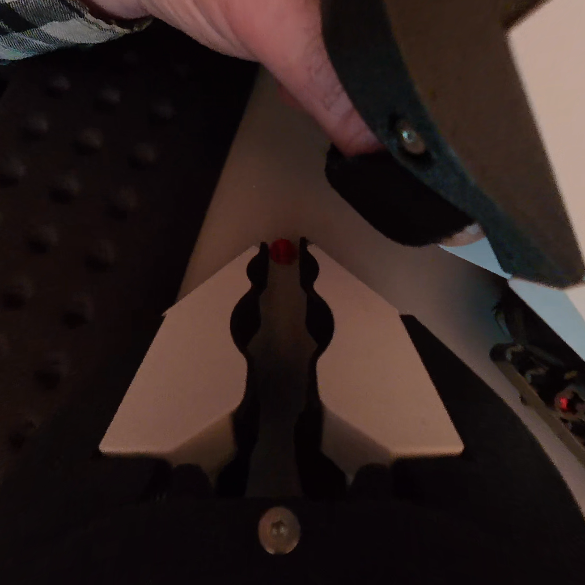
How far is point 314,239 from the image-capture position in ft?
0.51

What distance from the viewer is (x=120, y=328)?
0.430 feet

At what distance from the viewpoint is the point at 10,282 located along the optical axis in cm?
13.0

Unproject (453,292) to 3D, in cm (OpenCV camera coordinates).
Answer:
(6.7, 0.0, 15.3)

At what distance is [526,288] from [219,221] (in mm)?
121

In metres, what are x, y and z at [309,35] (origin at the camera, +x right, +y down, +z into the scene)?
(0.003, -0.044, 0.059)

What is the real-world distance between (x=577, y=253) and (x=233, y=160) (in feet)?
0.46

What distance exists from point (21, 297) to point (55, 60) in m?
0.10

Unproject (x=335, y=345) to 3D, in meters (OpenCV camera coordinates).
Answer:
(0.010, 0.012, 0.086)

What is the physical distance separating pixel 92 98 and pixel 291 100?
0.299ft

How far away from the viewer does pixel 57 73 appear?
0.15 meters

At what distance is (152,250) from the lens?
0.452 feet

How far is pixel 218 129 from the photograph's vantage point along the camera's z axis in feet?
0.51

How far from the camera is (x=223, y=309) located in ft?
0.31

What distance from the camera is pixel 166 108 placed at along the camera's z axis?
0.482ft

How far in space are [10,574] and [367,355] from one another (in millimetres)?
69

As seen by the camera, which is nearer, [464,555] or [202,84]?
[464,555]

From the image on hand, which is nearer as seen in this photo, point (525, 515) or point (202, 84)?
point (525, 515)

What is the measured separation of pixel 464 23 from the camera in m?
0.04
